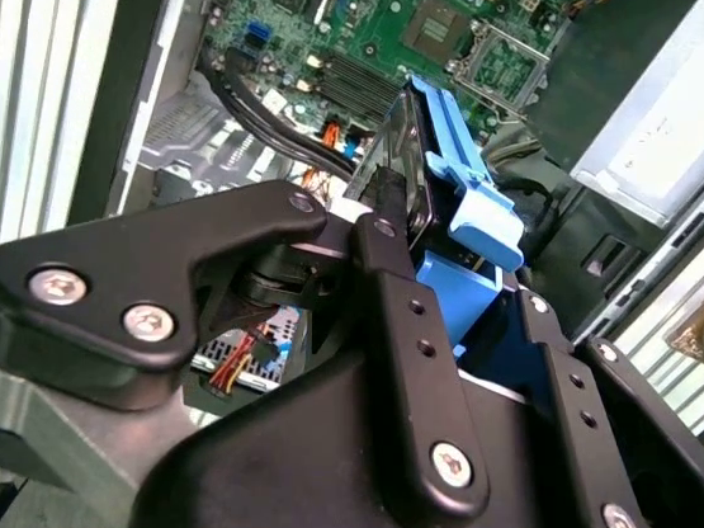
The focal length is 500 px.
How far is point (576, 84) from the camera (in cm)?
34.4
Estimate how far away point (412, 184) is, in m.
0.159
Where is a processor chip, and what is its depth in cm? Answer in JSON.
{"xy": [436, 28], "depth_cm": 38.9}
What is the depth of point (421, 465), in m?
0.061
